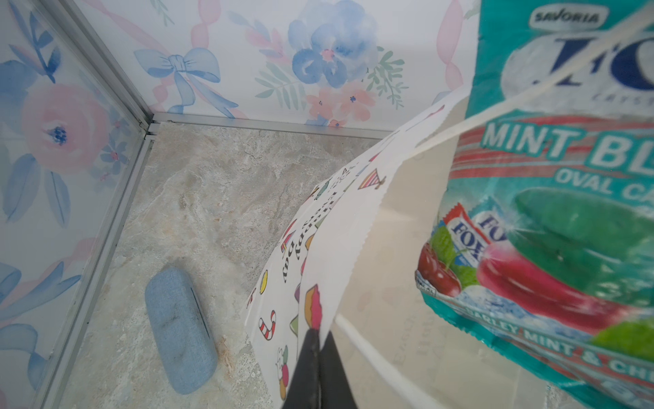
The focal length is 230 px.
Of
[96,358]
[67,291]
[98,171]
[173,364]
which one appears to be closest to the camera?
[173,364]

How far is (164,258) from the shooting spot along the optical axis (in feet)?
1.226

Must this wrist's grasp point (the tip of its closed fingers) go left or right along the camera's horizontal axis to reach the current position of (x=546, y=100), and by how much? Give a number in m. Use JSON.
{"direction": "right", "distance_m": 0.065}

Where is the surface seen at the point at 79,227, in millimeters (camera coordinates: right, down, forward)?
(-412, 29, 387)

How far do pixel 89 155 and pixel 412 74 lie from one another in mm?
596

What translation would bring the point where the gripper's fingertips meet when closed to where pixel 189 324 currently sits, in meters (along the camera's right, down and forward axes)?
(-0.180, 0.096, 0.214)

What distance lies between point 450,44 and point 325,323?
0.470 metres

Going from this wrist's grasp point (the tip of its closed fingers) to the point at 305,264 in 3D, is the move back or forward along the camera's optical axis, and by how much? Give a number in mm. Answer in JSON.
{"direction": "forward", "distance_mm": 24}

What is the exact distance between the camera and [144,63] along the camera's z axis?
41.2 centimetres

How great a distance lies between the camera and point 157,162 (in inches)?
17.30

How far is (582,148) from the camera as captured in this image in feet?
0.208

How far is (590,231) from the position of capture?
2.54 inches

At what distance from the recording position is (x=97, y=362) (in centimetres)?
31.5

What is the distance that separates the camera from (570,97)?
0.208 ft

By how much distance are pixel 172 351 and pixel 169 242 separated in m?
0.161

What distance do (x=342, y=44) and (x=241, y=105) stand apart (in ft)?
0.789

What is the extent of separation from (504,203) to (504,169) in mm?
11

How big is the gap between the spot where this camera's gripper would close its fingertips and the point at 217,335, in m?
0.316

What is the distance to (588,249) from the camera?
0.067m

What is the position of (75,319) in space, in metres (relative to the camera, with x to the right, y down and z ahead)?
(-0.380, 0.159, 0.350)

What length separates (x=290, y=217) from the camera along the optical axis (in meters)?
0.420

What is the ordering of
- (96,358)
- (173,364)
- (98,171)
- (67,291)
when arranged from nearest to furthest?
(173,364) → (96,358) → (67,291) → (98,171)

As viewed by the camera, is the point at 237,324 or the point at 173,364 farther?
the point at 237,324

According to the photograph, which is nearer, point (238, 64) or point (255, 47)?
point (255, 47)

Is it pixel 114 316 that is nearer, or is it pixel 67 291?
pixel 114 316

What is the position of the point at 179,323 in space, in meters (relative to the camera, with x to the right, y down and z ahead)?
(-0.194, 0.145, 0.309)

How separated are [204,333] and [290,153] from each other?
1.065 feet
